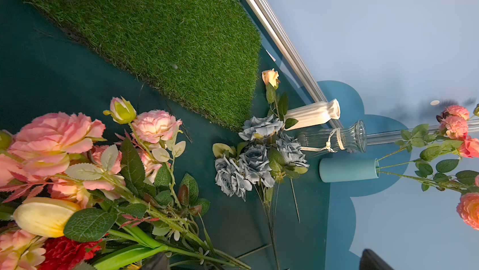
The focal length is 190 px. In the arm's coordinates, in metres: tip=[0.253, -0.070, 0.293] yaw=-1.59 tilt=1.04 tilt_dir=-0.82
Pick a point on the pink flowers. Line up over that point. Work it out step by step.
Pink flowers: pixel (52, 142)
Spot straight below the gripper: (135, 216)
Gap right in the picture ≈ -0.068 m
Gap up in the picture ≈ 0.066 m
Picture right, in the arm's axes = (cos(yaw), sin(yaw)) = (cos(-1.59), sin(-1.59)) = (-0.019, -1.000)
Picture up, in the arm's axes = (-sin(yaw), cos(yaw)) = (1.000, -0.019)
Move = gap right × picture right + gap up × picture up = -0.068 × (-0.019, -1.000) + 0.066 × (1.000, -0.019) = (0.067, 0.067) m
Target = tip + move = (0.253, -0.070) + (0.067, 0.067) = (0.320, -0.003) m
Distance to move = √(0.067² + 0.067²) = 0.095 m
Lined up already (within 0.02 m)? 0.095 ≥ 0.02, so no
